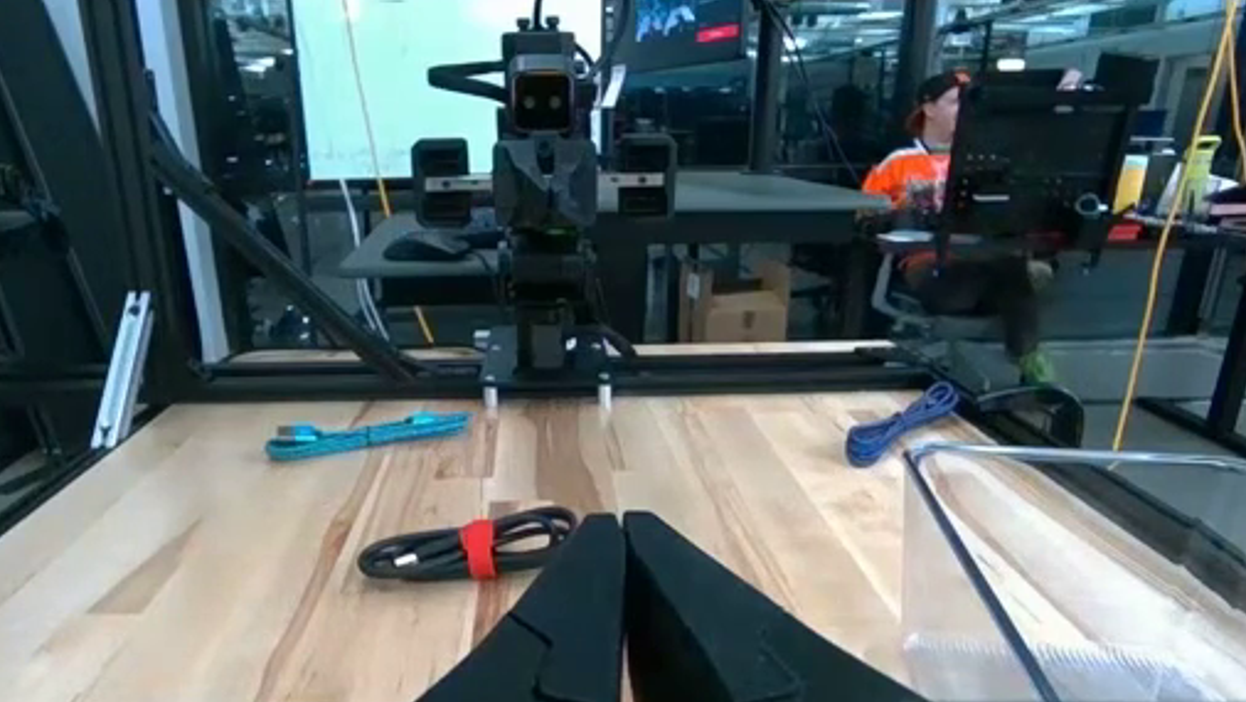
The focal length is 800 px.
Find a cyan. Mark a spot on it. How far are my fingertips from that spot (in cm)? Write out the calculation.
Where the fingertips would meet: at (631, 540), depth ≈ 10.9 cm
Cyan: at (368, 432), depth ≈ 66.7 cm
Ahead = object depth − fingertip depth = 66.7 − 10.9 = 55.8 cm
Right of the fingertips ≈ -16.6 cm
Down from the fingertips ≈ 0.5 cm
Distance = √(ahead² + right² + down²) = √(55.8² + (-16.6)² + 0.5²) = 58.2 cm
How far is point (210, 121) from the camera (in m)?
3.467
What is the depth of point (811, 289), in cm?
328.7
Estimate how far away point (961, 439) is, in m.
0.672
